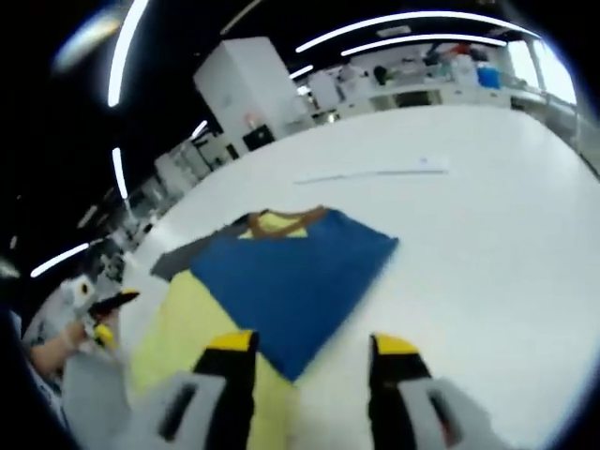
Pixel 269,113 is how far from the camera? I need it in centimeters. Leave out the unit.

226.1

Which is nearer to the camera, would you say: the blue sleeve near 291,272 or pixel 226,173?

blue sleeve near 291,272

camera distance: pixel 368,249 less than pixel 361,121? Yes or no?

Yes

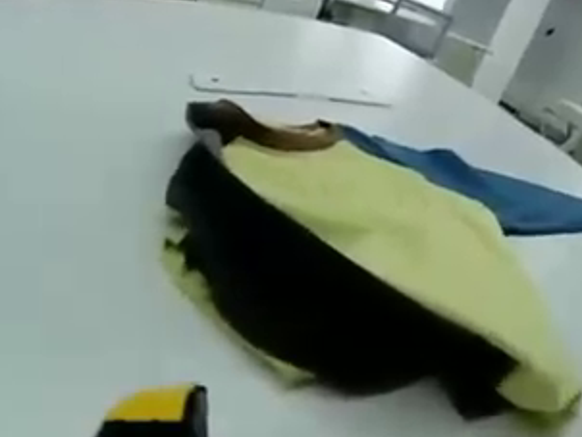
The blue template near 507,189 is how far from the camera? I need it in centimeters. Leave out the unit.

44.6

Which is nearer to the camera, would you say: pixel 52,208 or pixel 507,231?

pixel 52,208

camera distance: pixel 197,54 less than pixel 135,262? Yes or no?

No

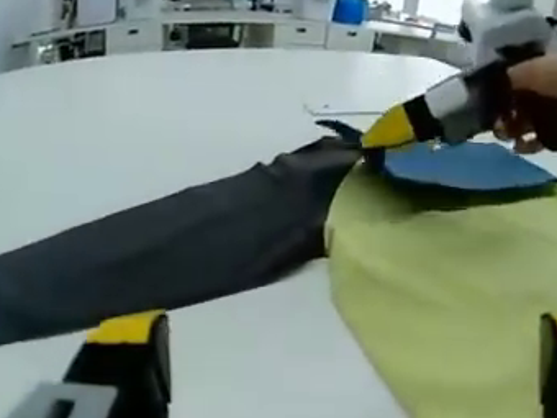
The dark grey sleeve near 140,251 is how far from the camera? I need it in centimeters. Leave out the unit.

24.8

Which is nearer to the camera, would you say: the blue sleeve near 469,169 or pixel 503,115?

pixel 503,115

camera distance: pixel 318,43 less than pixel 243,179? Yes or no?

No

